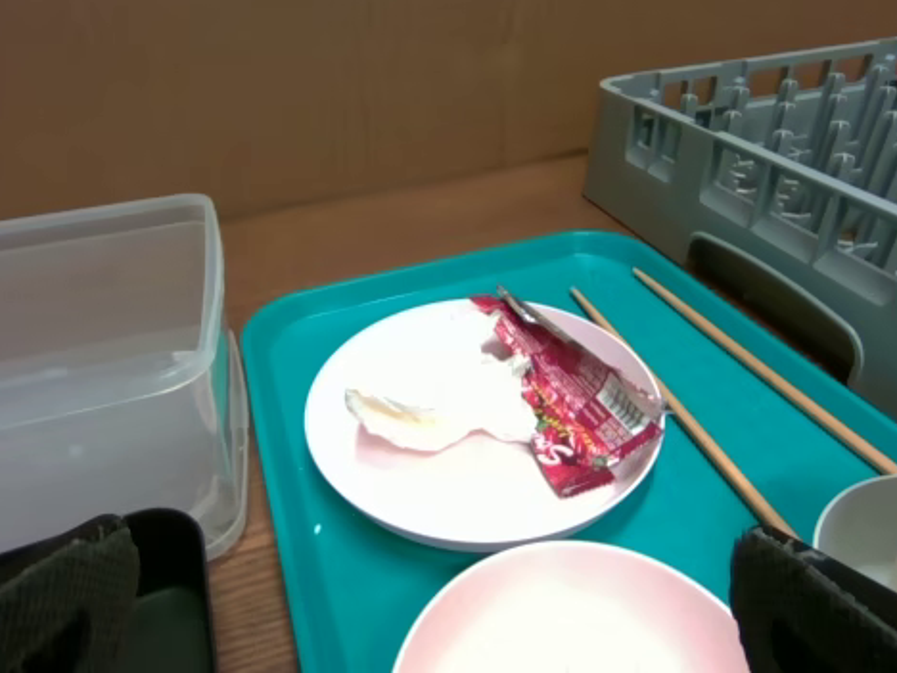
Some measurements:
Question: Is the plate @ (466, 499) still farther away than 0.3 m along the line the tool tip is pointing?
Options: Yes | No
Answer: No

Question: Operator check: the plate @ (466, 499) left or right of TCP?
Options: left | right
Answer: right

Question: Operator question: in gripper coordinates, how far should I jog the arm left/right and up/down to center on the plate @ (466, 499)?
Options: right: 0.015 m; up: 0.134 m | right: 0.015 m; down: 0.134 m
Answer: right: 0.015 m; down: 0.134 m

